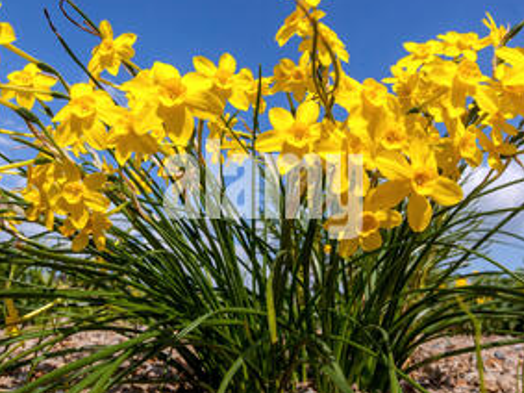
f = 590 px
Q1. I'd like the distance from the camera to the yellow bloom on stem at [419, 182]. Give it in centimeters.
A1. 21.0 centimeters

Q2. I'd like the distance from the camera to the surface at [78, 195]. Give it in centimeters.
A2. 24.4 centimeters

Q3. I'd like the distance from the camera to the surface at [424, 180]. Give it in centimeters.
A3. 20.9 centimeters

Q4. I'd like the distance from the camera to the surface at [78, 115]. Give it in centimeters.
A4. 23.1 centimeters

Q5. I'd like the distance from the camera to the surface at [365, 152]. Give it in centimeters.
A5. 20.9 centimeters

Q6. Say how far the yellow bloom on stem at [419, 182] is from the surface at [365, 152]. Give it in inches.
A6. 0.9 inches

